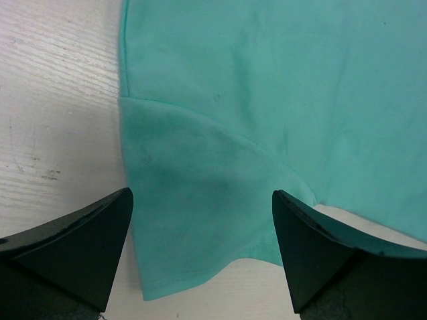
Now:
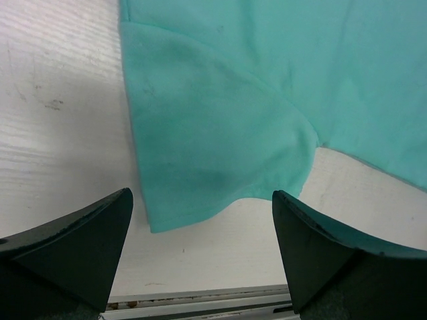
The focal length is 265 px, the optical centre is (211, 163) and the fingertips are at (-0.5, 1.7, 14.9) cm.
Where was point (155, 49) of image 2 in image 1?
[153, 121]
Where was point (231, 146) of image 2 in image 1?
[228, 209]
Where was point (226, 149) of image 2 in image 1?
[223, 211]
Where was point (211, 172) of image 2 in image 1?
[207, 235]
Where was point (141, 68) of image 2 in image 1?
[138, 138]
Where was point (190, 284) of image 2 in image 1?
out of view
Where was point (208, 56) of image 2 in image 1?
[204, 124]
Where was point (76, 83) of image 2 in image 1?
[74, 153]
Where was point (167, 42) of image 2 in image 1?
[165, 114]
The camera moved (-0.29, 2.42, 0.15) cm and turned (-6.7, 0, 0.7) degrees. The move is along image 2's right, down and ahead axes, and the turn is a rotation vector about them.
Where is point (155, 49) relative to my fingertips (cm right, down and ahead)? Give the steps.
In image 1: (153, 121)
Lens distortion: small
Without the rotation = (153, 121) rotated by (6.7, 0, -0.7) degrees = (151, 89)
Disparity in y = 89 - 49 = 40 px
Pixels from centre = 89 - 163 = -74 px
Depth = (focal length × move down - pixels from centre × move ahead) / disparity = (265 × 2.42 - (-74) × 0.15) / 40 = (641.3 - (-11.1)) / 40 = 652.4 / 40 = 16.3 cm
Right of the camera = (x - centre x) × depth / focal length = (155 - 211) × 16.3 / 265 = -3.4 cm
Down from the camera = (y - centre y) × depth / focal length = (49 - 163) × 16.3 / 265 = -7.0 cm
From the fingertips = (right, down, depth) - fingertips = (-3.4, -7.0, 16.3) - (-0.5, 1.7, 14.9) = (-2.9, -8.7, 1.4) cm
Is that point where the fingertips would close? no
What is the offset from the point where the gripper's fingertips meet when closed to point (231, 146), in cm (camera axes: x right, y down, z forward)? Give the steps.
In image 1: (228, 209)
Lens distortion: small
Without the rotation = (228, 209) rotated by (6.7, 0, -0.7) degrees = (228, 177)
Disparity in y = 177 - 146 = 31 px
Pixels from centre = 177 - 163 = 14 px
Depth = (focal length × move down - pixels from centre × move ahead) / disparity = (265 × 2.42 - 14 × 0.15) / 31 = (641.3 - 2.1) / 31 = 639.2 / 31 = 20.6 cm
Right of the camera = (x - centre x) × depth / focal length = (231 - 211) × 20.6 / 265 = 1.6 cm
Down from the camera = (y - centre y) × depth / focal length = (146 - 163) × 20.6 / 265 = -1.3 cm
From the fingertips = (right, down, depth) - fingertips = (1.6, -1.3, 20.6) - (-0.5, 1.7, 14.9) = (2.1, -3.0, 5.7) cm
Is that point where the fingertips would close? no
